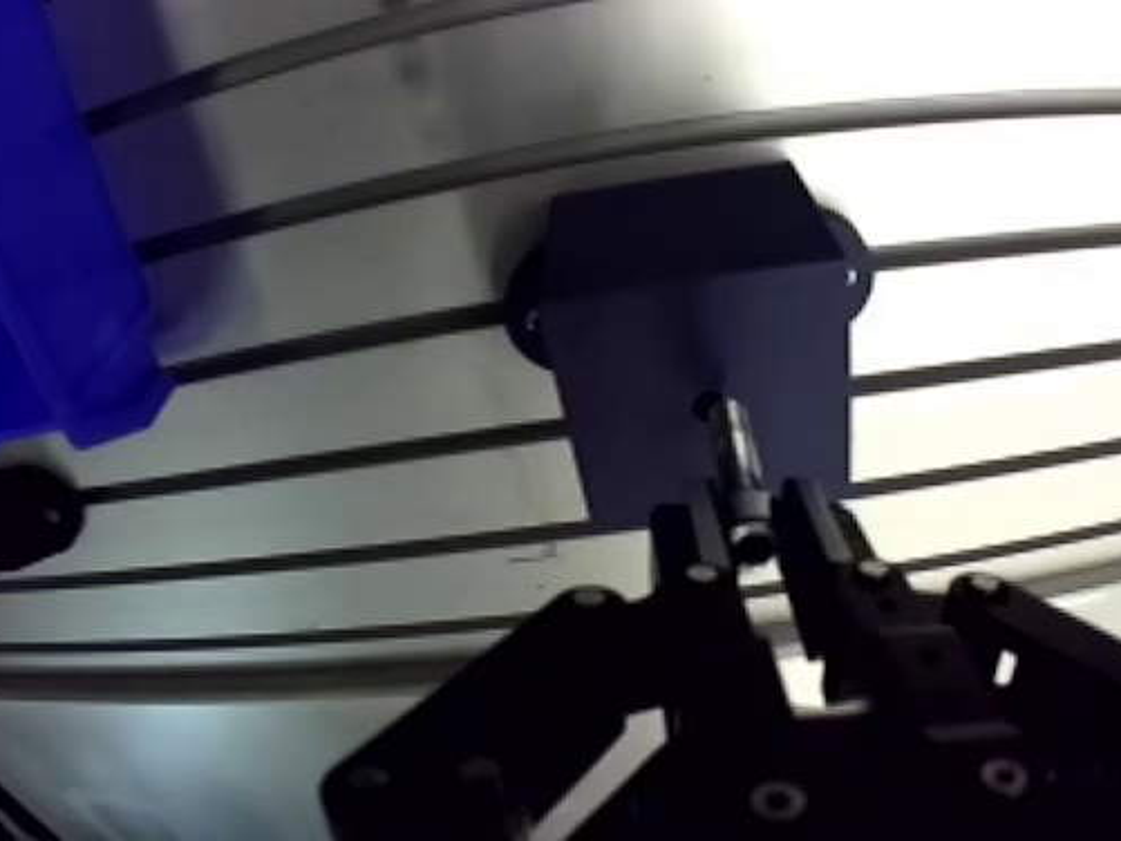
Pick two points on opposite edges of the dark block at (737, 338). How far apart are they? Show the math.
Real size ≈ 7.2 cm
Edges: (554, 368), (846, 321)
Apparent size = √((846 - 554)² + (368 - 321)²) = 296 px
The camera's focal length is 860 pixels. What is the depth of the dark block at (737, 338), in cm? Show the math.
Distance = focal length · real size / apparent size = 860 · 7.2 / 296 = 20.9 cm
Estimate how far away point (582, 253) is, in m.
0.218
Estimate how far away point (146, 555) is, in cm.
35.2
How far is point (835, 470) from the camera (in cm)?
23.0
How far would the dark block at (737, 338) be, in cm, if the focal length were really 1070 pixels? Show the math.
Distance = focal length · real size / apparent size = 1070 · 7.2 / 296 = 26.0 cm
